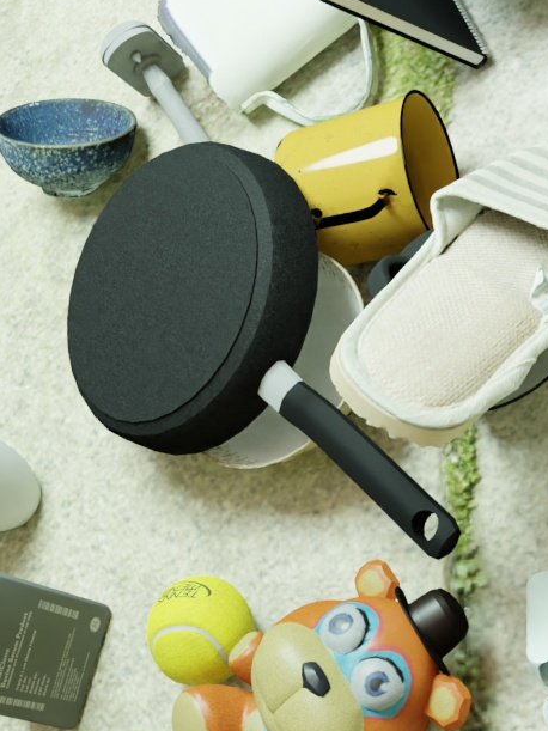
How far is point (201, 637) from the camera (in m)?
0.635
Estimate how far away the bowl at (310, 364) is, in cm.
70.4
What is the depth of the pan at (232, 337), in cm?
65.3
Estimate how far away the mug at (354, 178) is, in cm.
70.3
